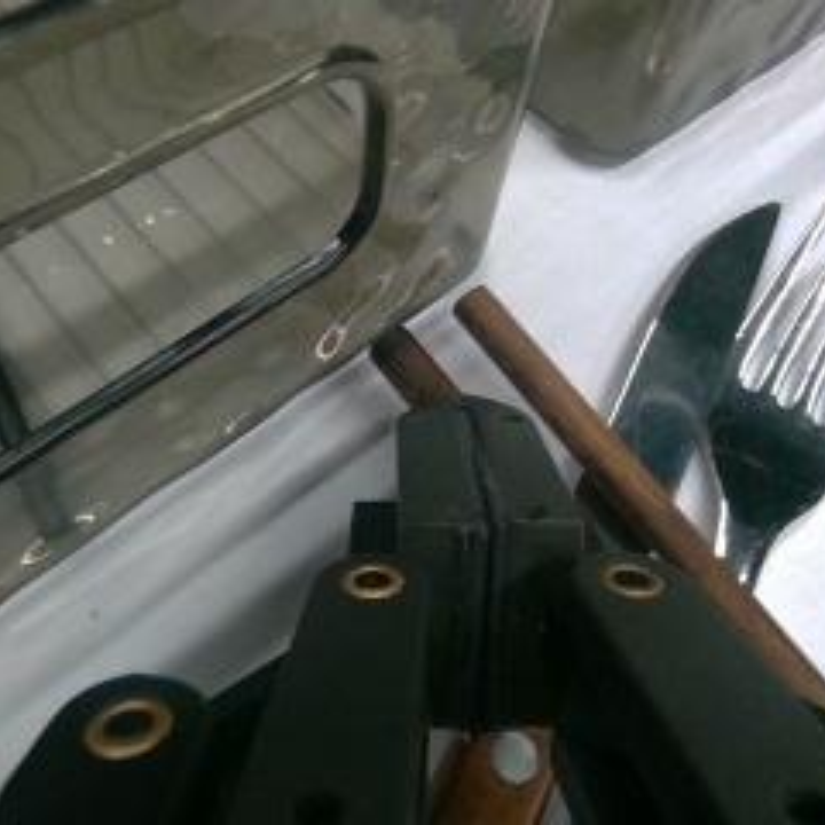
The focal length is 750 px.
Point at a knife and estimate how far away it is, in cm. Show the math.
Pixel: (668, 397)
Edges: (653, 321), (730, 350)
Size in pixels = √((730 - 653)² + (350 - 321)²) = 82 px
True size ≈ 1.5 cm
Depth = focal length · true size / size in pixels = 750 · 1.5 / 82 = 13.7 cm
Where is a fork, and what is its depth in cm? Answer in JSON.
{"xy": [799, 369], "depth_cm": 13.5}
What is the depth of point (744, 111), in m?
0.16
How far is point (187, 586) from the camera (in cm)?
11.2
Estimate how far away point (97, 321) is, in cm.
13.0
